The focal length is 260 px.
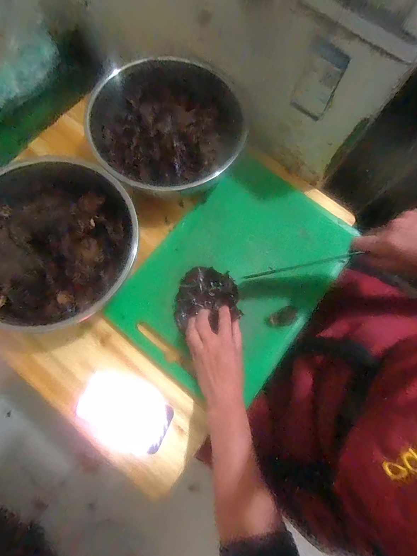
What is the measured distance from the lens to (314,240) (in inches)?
21.67

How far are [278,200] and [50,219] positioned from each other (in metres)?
0.449

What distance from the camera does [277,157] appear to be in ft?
1.989

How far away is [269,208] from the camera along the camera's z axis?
56.6cm

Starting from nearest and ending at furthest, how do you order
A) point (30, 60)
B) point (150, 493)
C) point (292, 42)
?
1. point (292, 42)
2. point (150, 493)
3. point (30, 60)

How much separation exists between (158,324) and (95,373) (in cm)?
14.7

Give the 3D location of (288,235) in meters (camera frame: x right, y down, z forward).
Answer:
(0.170, -0.090, 0.558)

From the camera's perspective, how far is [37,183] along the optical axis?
1.494ft

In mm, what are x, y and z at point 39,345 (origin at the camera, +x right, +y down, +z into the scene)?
(-324, 128, 503)

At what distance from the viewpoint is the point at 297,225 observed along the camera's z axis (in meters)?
0.560

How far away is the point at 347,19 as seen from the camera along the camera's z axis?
338mm

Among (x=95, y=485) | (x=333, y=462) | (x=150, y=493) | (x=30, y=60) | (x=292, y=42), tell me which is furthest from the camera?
(x=95, y=485)

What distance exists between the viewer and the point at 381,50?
0.341m

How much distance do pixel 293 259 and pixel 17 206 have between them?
0.519 m

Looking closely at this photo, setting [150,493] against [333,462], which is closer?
[333,462]

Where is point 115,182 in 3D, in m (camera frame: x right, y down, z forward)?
(-0.164, -0.169, 0.465)

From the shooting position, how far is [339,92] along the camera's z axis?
0.418m

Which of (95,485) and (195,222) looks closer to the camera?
(195,222)

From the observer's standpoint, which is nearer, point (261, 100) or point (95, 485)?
point (261, 100)

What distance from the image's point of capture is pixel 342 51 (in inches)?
14.59

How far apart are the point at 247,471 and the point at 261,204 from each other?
1.561 ft

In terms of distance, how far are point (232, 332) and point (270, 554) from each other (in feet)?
0.916

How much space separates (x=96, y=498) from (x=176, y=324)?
1020 mm
